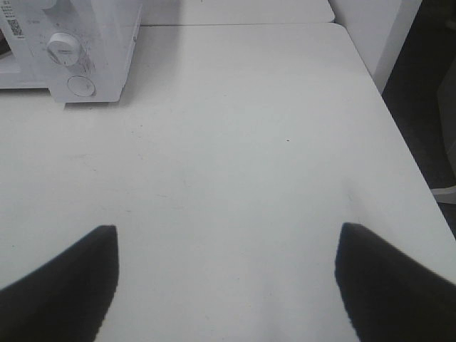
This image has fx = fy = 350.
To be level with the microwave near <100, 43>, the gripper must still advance 37 cm.
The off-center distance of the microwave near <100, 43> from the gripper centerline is 15 cm left.
